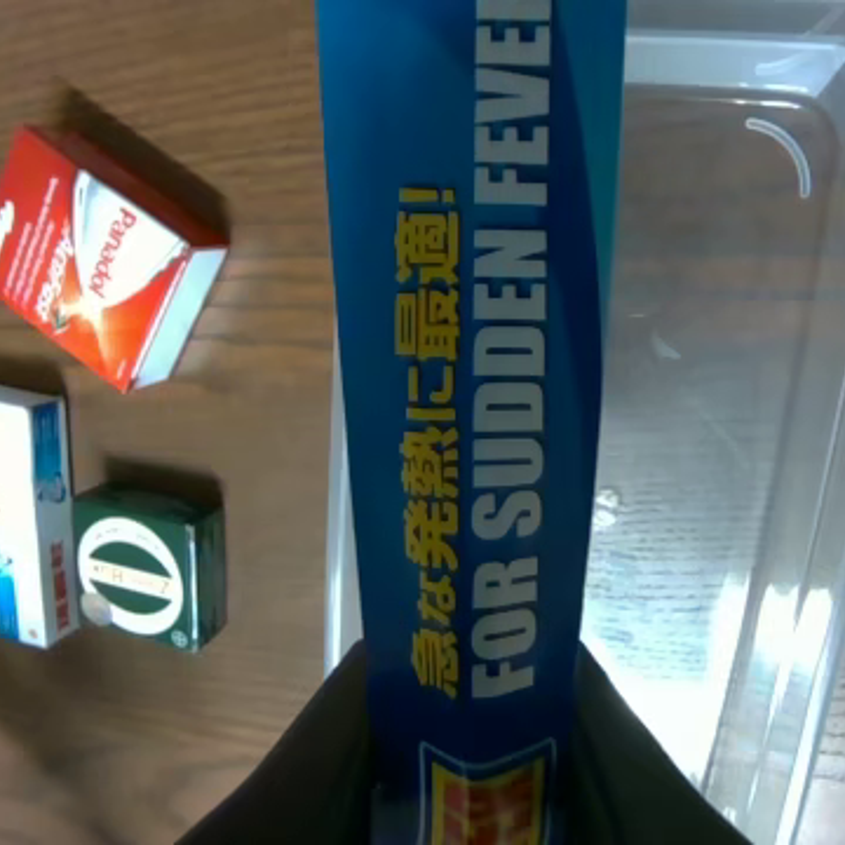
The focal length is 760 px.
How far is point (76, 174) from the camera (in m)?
0.286
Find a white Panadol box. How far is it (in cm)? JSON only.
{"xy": [8, 423], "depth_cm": 33.2}
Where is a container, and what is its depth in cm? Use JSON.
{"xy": [799, 102], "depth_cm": 23.9}
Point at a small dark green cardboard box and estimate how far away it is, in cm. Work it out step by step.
Location: (149, 536)
Opposite edges: (78, 568), (224, 568)
Apparent size = 224 - 78 = 146 px
Physical size ≈ 6.5 cm
Distance from the camera = focal length × physical size / apparent size = 760 × 6.5 / 146 = 33.8 cm
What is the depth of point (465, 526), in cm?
6.4
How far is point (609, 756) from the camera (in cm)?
6.5
